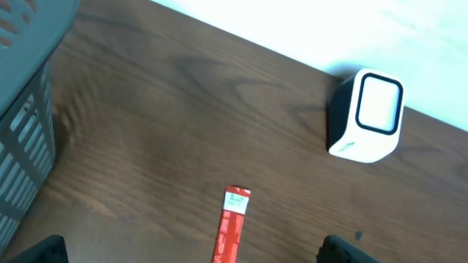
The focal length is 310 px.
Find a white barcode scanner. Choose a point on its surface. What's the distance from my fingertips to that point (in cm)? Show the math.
Where the fingertips would meet: at (189, 251), depth ≈ 9.5 cm
White barcode scanner: at (366, 106), depth ≈ 45.4 cm
Ahead = object depth − fingertip depth = 45.4 − 9.5 = 35.9 cm
Right of the fingertips ≈ 25.4 cm
Down from the fingertips ≈ -8.4 cm
Distance = √(ahead² + right² + down²) = √(35.9² + 25.4² + (-8.4)²) = 44.8 cm
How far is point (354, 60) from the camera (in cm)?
52.2
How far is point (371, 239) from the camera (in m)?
0.462
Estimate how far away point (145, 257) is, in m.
0.380
